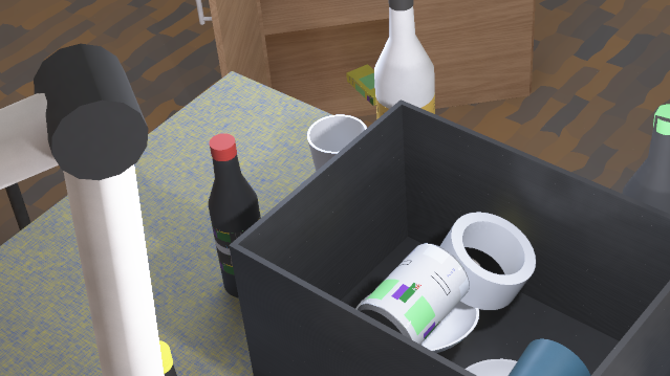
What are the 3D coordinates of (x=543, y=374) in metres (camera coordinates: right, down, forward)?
(0.217, 0.194, 1.257)

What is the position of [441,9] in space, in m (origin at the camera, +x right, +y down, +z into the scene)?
(0.247, -0.412, 2.814)

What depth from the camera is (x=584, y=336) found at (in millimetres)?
1424

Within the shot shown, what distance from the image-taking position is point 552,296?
1450mm

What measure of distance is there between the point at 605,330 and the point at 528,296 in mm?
105

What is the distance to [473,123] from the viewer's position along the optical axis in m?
2.96

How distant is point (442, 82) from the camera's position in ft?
9.69

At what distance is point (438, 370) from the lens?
1.14 metres

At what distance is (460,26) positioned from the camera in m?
2.85

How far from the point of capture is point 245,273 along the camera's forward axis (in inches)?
50.52

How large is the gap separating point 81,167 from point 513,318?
0.78 metres

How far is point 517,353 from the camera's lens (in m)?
1.41
